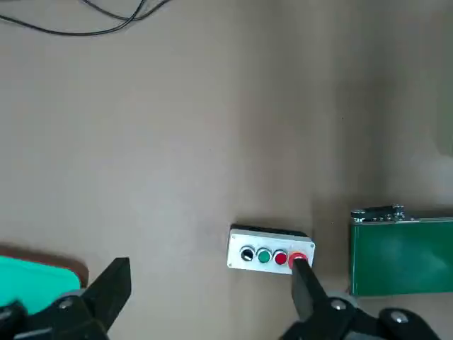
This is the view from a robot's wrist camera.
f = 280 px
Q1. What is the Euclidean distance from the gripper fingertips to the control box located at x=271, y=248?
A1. ~0.412m.

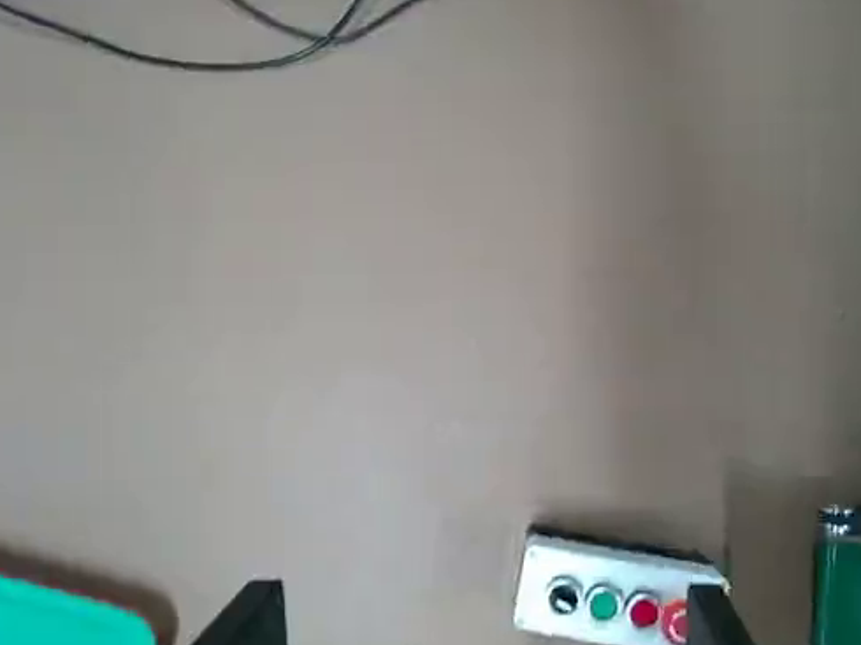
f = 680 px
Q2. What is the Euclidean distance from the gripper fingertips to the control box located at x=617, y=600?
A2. ~0.426m.

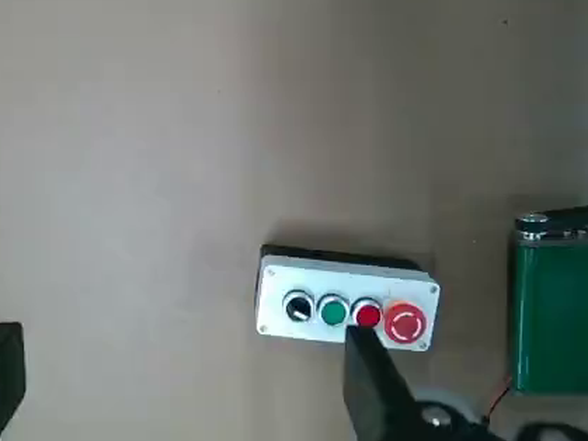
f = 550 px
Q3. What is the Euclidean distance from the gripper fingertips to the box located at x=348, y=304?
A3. ~0.399m.

